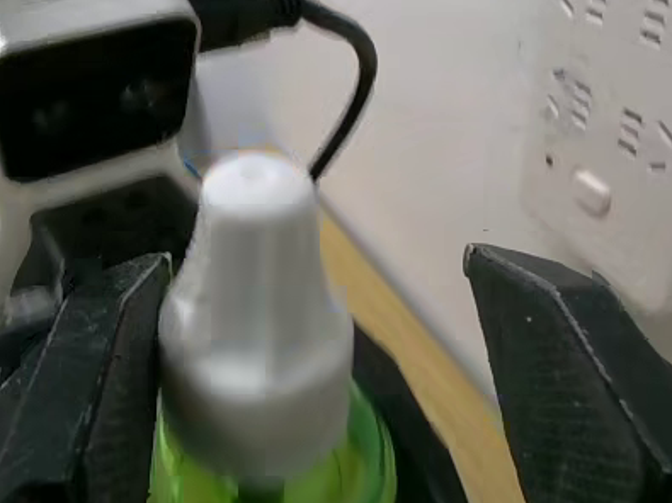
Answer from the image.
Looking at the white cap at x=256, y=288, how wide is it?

around 2.5 centimetres

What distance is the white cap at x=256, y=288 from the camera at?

around 7.9 centimetres

